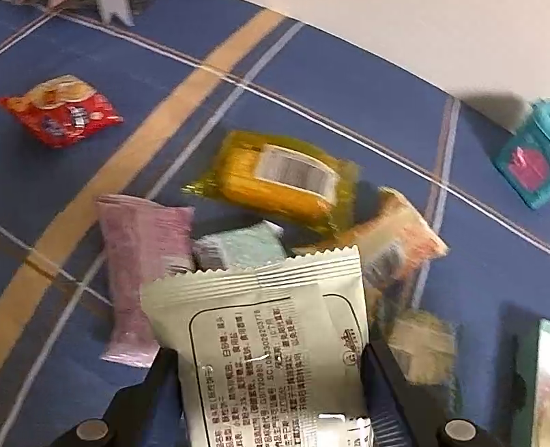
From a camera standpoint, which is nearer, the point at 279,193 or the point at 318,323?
the point at 318,323

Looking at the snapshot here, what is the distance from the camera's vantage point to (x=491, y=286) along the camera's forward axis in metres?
0.311

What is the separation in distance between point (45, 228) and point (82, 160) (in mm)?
61

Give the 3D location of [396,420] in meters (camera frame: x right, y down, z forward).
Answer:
(0.027, 0.042, 0.081)

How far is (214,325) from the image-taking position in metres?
0.108

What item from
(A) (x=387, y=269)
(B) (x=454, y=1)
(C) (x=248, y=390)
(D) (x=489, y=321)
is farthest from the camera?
(B) (x=454, y=1)

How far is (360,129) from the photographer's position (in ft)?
1.205

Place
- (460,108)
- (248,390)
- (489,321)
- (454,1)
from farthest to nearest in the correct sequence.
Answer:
(460,108), (454,1), (489,321), (248,390)

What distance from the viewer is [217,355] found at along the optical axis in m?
0.104

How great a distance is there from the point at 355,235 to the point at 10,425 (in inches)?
9.36

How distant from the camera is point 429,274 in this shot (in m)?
0.303

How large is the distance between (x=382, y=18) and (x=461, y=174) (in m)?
0.195

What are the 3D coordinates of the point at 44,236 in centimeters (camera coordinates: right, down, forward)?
(-15.0, 0.7, 24.5)

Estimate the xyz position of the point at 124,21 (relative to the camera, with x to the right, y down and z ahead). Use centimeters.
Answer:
(-14.5, -19.9, 35.7)

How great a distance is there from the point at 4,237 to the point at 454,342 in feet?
1.012

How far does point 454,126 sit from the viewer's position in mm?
413

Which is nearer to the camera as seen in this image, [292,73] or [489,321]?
[489,321]

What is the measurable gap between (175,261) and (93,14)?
32.2 centimetres

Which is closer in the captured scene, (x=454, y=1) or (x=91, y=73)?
(x=91, y=73)

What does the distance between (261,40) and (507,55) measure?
0.271 m

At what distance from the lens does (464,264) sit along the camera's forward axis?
0.315 meters

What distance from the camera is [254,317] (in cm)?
11.1

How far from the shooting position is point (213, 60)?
374 mm
